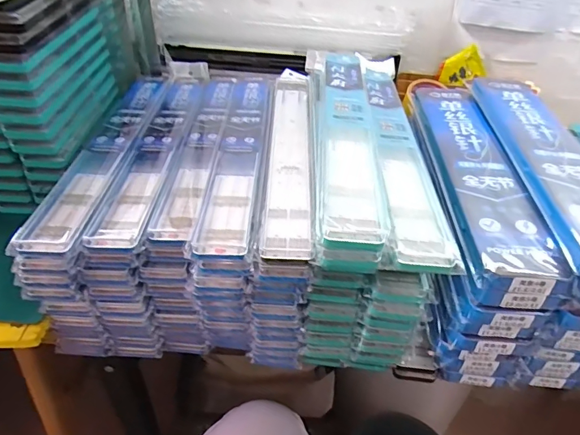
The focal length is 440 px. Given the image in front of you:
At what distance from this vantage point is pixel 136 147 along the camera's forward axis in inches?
23.87

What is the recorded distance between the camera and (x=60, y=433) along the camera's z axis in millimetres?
880

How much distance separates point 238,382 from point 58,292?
0.623m

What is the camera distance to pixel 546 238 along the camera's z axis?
1.465 feet

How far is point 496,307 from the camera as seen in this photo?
0.428 metres

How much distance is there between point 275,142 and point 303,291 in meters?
0.241

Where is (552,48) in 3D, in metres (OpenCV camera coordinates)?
(0.520, -0.332, 0.887)

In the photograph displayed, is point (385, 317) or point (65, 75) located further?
point (65, 75)

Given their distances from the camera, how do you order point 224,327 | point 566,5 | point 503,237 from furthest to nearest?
1. point 566,5
2. point 224,327
3. point 503,237

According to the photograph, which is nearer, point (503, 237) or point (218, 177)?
point (503, 237)

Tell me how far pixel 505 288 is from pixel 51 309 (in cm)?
48.6

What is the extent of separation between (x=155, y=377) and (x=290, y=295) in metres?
0.608

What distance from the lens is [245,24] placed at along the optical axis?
0.922 meters

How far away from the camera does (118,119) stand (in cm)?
65.2

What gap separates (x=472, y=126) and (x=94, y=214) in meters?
0.522

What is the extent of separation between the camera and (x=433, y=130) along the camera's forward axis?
622 mm

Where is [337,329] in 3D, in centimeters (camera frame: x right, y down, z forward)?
(5.5, 12.8, 48.6)

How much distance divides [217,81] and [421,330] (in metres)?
0.566

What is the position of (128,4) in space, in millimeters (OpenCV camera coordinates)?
(-268, -351, 757)

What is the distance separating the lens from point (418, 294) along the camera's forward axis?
17.52 inches

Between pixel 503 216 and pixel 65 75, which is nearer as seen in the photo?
pixel 503 216

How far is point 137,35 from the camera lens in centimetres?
80.2

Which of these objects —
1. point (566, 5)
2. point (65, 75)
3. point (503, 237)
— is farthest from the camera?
point (566, 5)
